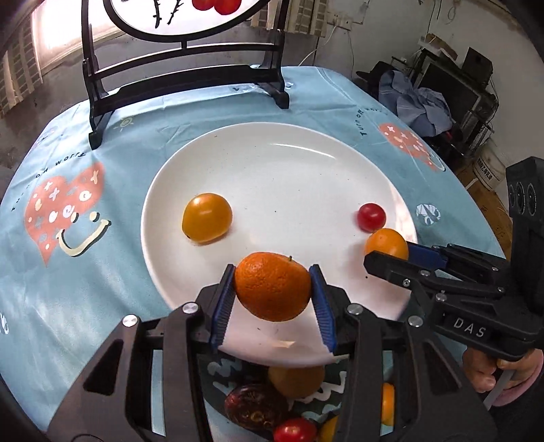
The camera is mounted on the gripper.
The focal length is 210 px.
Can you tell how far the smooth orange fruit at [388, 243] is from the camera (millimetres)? approximately 143 millimetres
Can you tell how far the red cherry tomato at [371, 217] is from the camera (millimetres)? approximately 188 millimetres
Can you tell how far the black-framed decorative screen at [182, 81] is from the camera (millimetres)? approximately 290 millimetres
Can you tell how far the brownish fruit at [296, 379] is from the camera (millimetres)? approximately 103 millimetres
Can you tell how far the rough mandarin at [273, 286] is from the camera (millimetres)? approximately 100 millimetres
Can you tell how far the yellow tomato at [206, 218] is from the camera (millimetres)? approximately 149 millimetres
